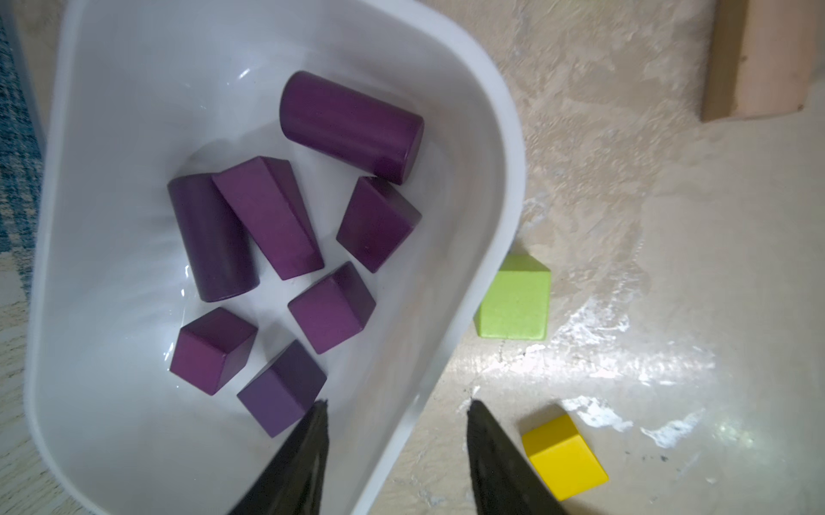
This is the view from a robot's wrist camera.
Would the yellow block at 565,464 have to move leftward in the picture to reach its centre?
Yes
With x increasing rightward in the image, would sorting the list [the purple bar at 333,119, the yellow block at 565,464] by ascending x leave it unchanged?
Yes
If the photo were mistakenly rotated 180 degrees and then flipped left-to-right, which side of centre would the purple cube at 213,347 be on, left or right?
Left
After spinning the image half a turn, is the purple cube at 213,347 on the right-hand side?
Yes
